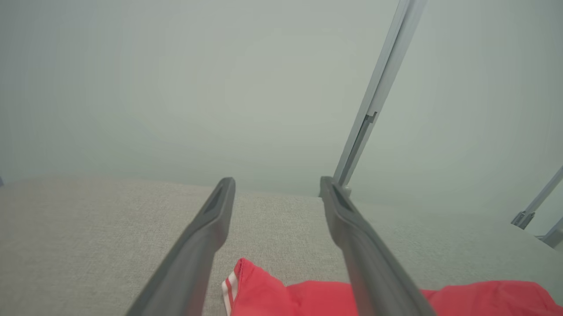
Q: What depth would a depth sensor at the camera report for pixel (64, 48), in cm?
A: 44.1 cm
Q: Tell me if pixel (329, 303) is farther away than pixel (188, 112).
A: No
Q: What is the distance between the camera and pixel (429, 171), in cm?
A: 77.4 cm
